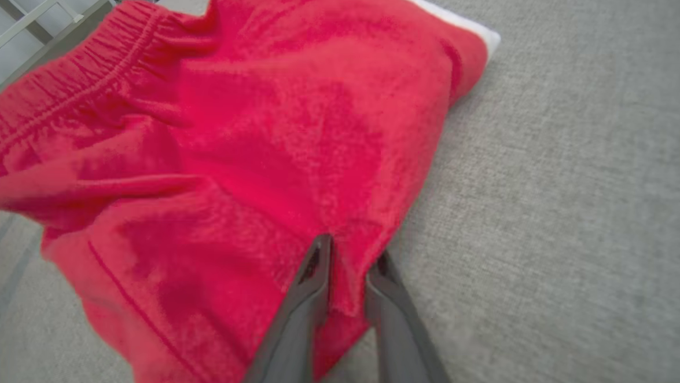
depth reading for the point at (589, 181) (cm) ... 9.1
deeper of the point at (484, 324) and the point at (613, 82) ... point at (613, 82)
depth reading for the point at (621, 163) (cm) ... 9.2
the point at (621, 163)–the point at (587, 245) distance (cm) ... 3.6
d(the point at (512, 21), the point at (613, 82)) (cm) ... 6.3
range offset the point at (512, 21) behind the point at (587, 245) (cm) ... 6.7
